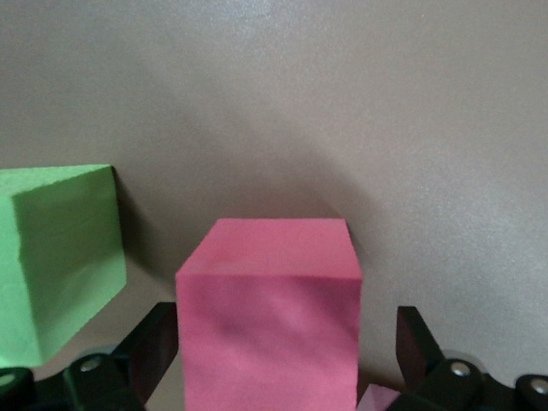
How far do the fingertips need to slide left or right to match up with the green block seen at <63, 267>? Roughly 8.1 cm left for the green block seen at <63, 267>.
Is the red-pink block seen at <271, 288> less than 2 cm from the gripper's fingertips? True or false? false
